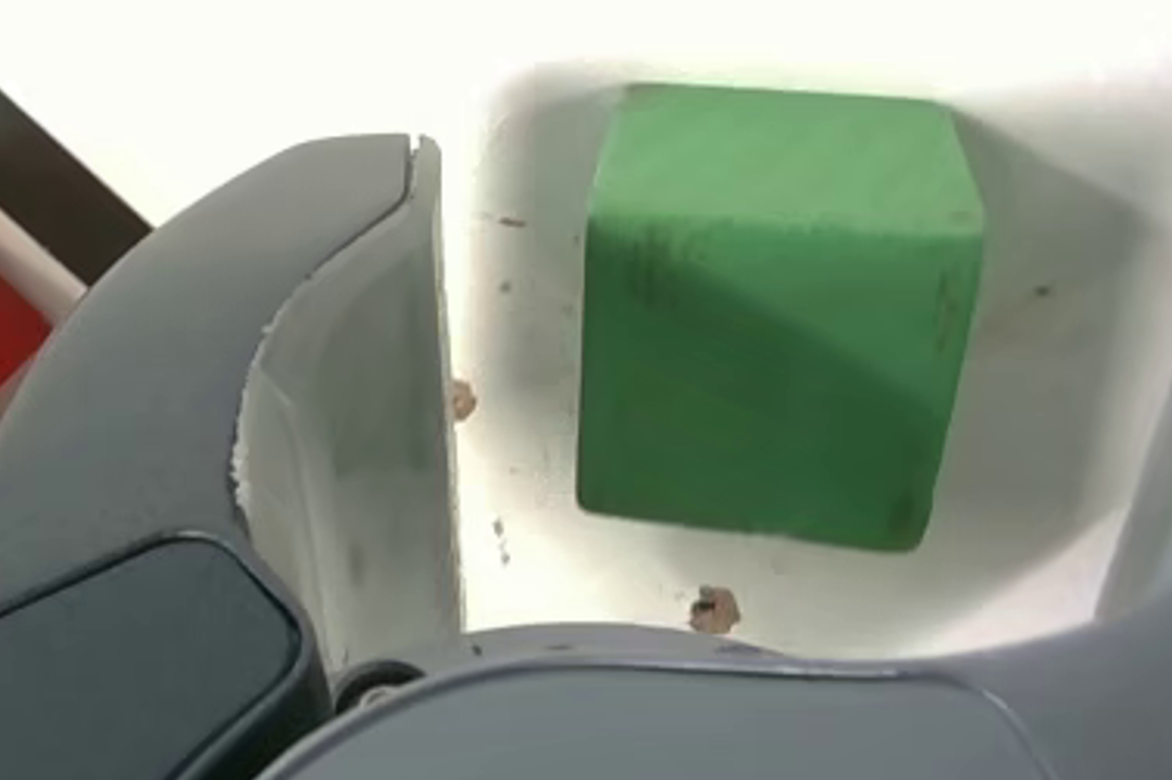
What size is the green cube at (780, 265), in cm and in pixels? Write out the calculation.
True size ≈ 5.3 cm
Edges: (748, 529), (802, 95)
Apparent size = √((802 - 748)² + (529 - 95)²) = 437 px
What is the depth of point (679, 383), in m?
0.132
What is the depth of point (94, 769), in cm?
6.3
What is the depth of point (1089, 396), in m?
0.163
